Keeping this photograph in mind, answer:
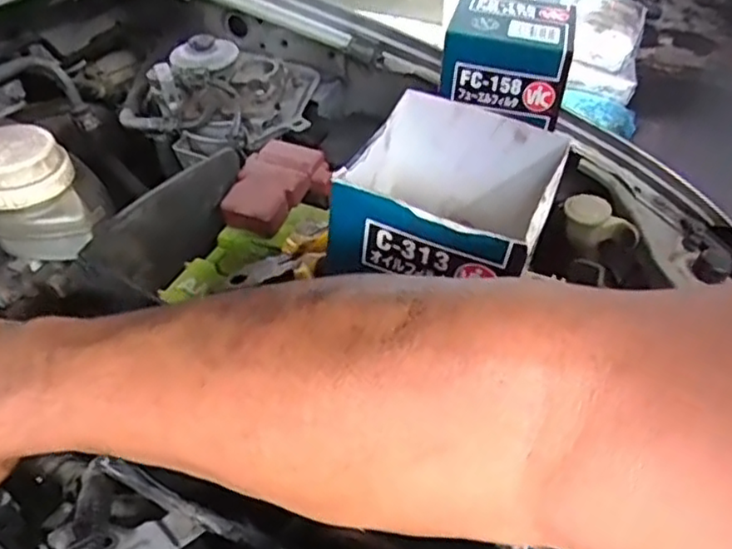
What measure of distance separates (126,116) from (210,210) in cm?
15.4

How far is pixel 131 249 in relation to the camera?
0.514 metres

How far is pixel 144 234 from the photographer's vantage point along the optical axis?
0.524 m

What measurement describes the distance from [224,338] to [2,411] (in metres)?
0.097

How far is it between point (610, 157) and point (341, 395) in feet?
1.731

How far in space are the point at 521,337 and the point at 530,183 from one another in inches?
8.87

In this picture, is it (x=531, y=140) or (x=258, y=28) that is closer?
(x=531, y=140)

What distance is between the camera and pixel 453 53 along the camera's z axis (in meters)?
0.516

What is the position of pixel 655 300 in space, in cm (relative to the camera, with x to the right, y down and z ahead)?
(9.7, 0.9, 21.7)

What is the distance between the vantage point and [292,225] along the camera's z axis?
582 millimetres

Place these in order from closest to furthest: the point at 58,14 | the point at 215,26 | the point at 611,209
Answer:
the point at 611,209 < the point at 58,14 < the point at 215,26

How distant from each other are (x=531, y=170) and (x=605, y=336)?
0.734 feet

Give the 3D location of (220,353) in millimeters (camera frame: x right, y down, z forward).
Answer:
(-53, 29, 249)

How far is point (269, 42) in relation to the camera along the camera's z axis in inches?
30.18

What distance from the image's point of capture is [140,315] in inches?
10.99

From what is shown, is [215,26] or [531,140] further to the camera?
[215,26]

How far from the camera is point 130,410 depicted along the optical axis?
259 millimetres

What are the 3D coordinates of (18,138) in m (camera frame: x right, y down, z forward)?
(-0.287, -0.113, 0.573)

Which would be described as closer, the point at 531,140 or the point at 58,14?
the point at 531,140

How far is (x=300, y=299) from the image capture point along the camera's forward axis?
249 millimetres

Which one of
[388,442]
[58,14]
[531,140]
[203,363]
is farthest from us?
[58,14]

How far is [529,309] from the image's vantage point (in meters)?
0.217

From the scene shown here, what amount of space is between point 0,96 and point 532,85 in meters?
0.480
